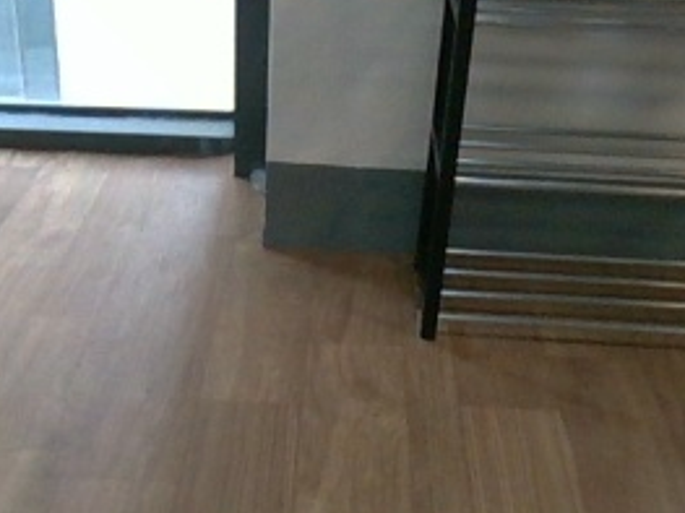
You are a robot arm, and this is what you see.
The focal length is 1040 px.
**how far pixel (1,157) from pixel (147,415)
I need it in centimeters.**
Estimated: 82.8 centimeters.

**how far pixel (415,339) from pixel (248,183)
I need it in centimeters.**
Estimated: 52.5 centimeters.

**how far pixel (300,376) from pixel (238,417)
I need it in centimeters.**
Estimated: 10.1 centimeters.

